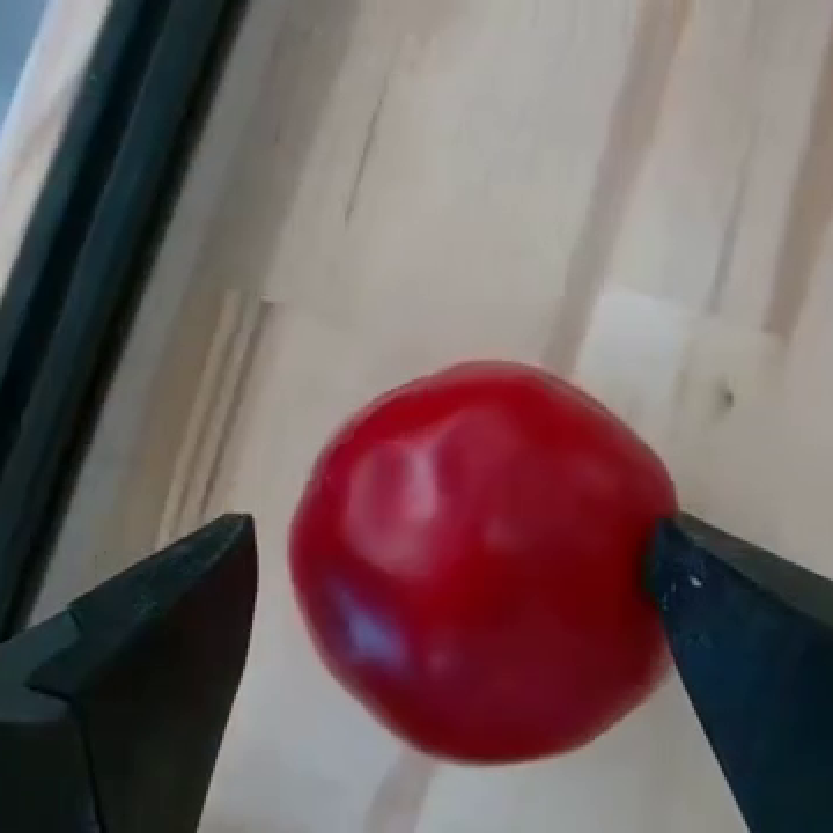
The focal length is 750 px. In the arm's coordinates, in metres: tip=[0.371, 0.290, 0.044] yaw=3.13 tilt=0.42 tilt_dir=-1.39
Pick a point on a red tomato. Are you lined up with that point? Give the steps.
Red tomato: at (477, 556)
Spot straight below the gripper: (465, 553)
Gap right in the picture ≈ 0.002 m
Gap up in the picture ≈ 0.000 m
Picture right, in the arm's axes = (cos(yaw), sin(yaw)) = (cos(3.13), sin(3.13)) = (-1.000, 0.012)
Picture up, in the arm's axes = (-sin(yaw), cos(yaw)) = (-0.012, -1.000)
Move = gap right · picture right + gap up · picture up = 0.002 · (-1.000, 0.012) + 0.000 · (-0.012, -1.000) = (-0.002, 0.000) m
Target = tip + move = (0.371, 0.290) + (-0.002, 0.000) = (0.369, 0.290) m
Distance to move = √((-0.002)² + 0.000²) = 0.002 m
Lined up (within 0.02 m)? 0.002 < 0.02, so yes
